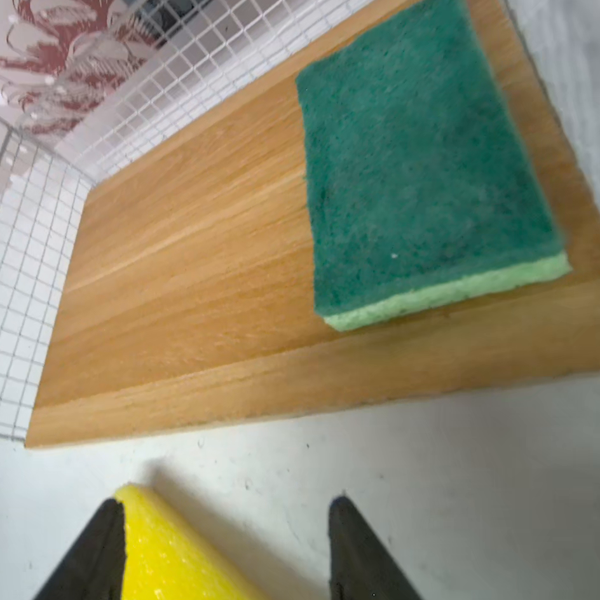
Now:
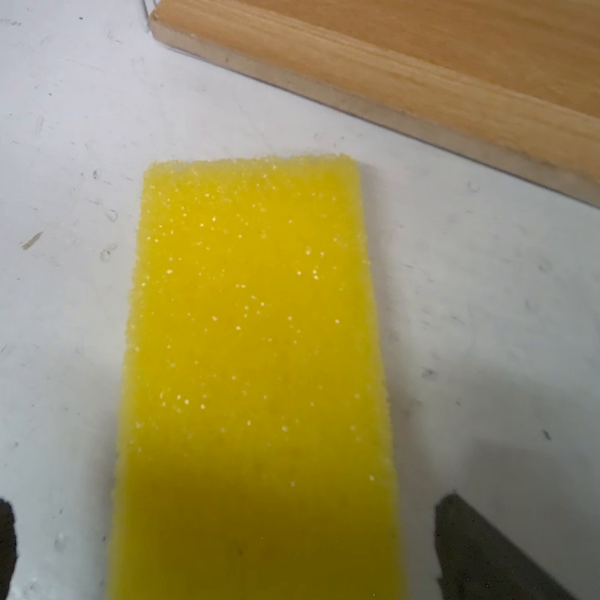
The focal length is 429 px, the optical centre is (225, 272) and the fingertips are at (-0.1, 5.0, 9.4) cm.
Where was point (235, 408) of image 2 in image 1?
out of view
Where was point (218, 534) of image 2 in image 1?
out of view
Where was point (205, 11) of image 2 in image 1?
[45, 423]
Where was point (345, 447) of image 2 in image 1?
out of view
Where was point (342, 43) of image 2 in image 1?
[101, 401]
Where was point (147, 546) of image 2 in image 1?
out of view
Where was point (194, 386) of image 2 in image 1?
out of view
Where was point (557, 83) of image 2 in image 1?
[199, 353]
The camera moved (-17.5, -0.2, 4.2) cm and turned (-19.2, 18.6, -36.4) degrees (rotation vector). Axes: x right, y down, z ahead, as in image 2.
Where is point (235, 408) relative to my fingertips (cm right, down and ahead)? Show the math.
Match in image 1: out of view, so can't triangulate
Estimated depth: about 11.2 cm
Right of the camera: about 0.3 cm
Down from the camera: about 3.3 cm
From the fingertips = (right, down, depth) - fingertips = (0.3, 3.3, 11.2) - (-0.1, 5.0, 9.4) = (0.4, -1.7, 1.8) cm
If I closed now, would that point be between the fingertips? no
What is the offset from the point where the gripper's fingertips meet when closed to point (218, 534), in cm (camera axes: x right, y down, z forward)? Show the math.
Match in image 1: out of view, so can't triangulate
Estimated depth: about 10.3 cm
Right of the camera: about -0.2 cm
Down from the camera: about 5.9 cm
From the fingertips = (right, down, depth) - fingertips = (-0.2, 5.9, 10.3) - (-0.1, 5.0, 9.4) = (-0.1, 0.9, 0.9) cm
If I closed now, would that point be between the fingertips? maybe
